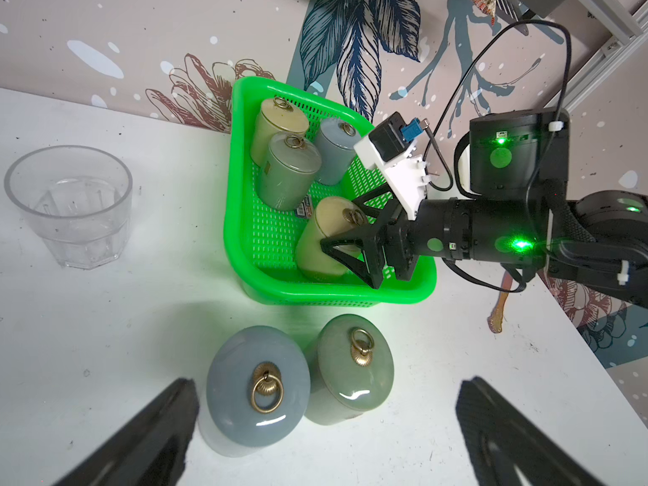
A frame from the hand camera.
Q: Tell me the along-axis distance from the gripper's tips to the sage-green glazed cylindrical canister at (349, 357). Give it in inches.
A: I'd say 4.4 in.
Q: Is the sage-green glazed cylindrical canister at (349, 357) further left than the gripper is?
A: nope
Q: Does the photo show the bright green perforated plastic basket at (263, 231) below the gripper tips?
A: Nope.
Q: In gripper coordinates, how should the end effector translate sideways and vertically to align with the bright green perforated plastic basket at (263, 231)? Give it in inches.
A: Move the gripper 3.7 in to the left and 3.9 in down.
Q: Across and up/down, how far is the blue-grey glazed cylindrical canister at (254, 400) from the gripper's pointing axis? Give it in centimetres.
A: In the gripper frame, pointing the fingers straight at the blue-grey glazed cylindrical canister at (254, 400) calls for a shift of 5.2 cm to the left and 10.2 cm down.
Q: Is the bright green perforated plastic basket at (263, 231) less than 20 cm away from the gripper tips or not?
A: nope
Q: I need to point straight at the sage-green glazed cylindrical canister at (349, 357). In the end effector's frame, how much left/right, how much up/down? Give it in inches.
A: To line the gripper up with the sage-green glazed cylindrical canister at (349, 357) in its own frame, it should move 0.7 in to the right and 4.7 in down.
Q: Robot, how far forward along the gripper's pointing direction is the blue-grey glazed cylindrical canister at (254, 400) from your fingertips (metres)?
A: Looks like 0.063 m.
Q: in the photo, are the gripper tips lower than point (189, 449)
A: Nope.
